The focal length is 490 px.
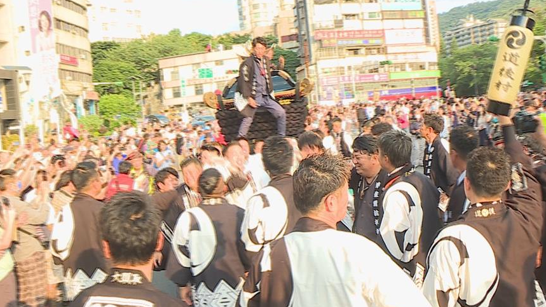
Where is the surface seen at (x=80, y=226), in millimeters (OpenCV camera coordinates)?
(-1652, 627, 4154)

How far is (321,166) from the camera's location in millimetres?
2284

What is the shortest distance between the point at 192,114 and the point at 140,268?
55.1 meters

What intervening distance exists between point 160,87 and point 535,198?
2991 inches

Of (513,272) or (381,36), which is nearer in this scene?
(513,272)

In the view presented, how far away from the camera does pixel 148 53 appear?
73.9 m

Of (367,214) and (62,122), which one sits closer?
(367,214)

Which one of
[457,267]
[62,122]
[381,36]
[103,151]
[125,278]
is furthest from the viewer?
[381,36]

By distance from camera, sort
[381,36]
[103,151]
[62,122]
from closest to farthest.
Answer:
1. [103,151]
2. [62,122]
3. [381,36]

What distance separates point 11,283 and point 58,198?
4.00 feet

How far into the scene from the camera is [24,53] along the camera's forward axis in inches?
1496

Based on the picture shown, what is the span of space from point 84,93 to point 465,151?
180ft

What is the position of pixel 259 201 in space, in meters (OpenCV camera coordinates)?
(-0.10, 0.35, 3.56)

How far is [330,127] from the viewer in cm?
1062

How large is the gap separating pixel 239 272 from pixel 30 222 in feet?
8.43

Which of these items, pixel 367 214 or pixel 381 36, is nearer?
pixel 367 214

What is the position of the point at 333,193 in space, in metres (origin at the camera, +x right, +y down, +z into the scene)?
(0.27, 0.18, 2.23)

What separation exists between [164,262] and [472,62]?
7064cm

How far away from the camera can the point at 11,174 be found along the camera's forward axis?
4.91 m

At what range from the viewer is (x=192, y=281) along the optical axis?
11.6 ft

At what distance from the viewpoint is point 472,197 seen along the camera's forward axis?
2595mm

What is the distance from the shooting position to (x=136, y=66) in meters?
71.9

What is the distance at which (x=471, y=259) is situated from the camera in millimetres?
2382
